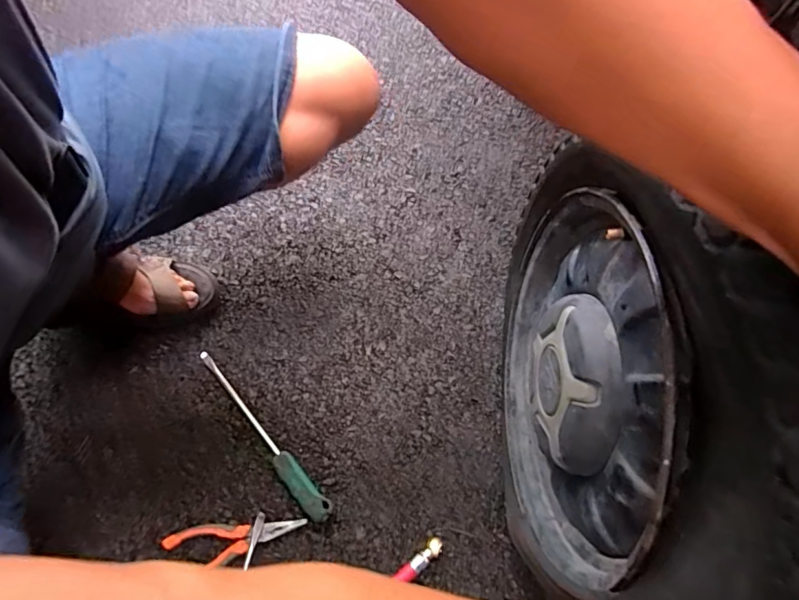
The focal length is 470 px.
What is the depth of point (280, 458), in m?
0.591
